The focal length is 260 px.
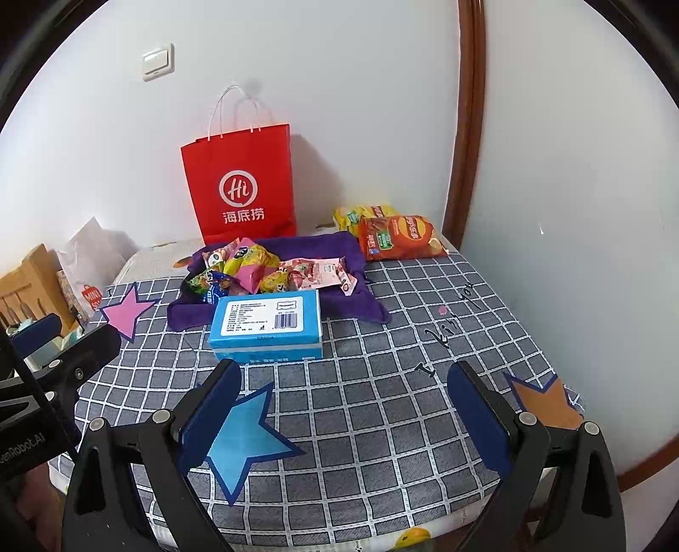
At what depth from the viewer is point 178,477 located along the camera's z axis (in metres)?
0.042

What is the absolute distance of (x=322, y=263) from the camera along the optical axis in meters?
0.493

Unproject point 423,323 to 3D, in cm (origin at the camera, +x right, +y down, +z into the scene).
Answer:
(12.9, 5.7, 41.0)

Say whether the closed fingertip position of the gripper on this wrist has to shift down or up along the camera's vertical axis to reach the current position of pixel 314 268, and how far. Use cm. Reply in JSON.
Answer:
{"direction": "up", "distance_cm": 7.4}

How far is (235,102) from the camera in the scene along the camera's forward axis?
0.457 metres

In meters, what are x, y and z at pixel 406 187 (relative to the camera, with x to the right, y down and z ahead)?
(0.176, -0.289, 0.690)

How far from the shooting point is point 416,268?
53.3cm

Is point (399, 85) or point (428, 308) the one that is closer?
point (428, 308)

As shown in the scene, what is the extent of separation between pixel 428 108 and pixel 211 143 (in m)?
0.541

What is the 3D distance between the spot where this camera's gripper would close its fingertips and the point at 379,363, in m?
0.243

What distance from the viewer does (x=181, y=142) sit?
47.8cm

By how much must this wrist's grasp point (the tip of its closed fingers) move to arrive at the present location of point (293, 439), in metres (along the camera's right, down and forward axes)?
(-0.060, 0.137, 0.132)

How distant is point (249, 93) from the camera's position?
1.479ft

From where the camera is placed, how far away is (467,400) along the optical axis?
89 millimetres

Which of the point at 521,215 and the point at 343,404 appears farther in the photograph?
the point at 521,215

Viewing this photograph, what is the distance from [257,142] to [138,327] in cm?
42.8

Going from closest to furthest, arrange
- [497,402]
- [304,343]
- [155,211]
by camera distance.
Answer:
1. [497,402]
2. [304,343]
3. [155,211]

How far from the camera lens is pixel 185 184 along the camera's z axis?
549mm

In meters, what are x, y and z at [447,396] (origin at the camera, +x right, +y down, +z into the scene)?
(0.135, 0.141, 0.304)

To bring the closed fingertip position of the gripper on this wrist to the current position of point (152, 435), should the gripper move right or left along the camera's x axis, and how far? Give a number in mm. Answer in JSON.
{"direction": "left", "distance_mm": 59}

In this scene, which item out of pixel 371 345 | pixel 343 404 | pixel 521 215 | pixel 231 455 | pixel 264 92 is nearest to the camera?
pixel 231 455

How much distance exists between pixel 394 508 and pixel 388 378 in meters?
0.176

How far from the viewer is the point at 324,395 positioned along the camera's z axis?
31.7 centimetres

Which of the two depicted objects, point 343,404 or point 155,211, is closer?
point 343,404

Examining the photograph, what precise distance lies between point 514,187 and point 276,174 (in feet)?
1.799

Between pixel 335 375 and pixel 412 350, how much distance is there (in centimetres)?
12.0

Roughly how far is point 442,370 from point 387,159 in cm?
54.4
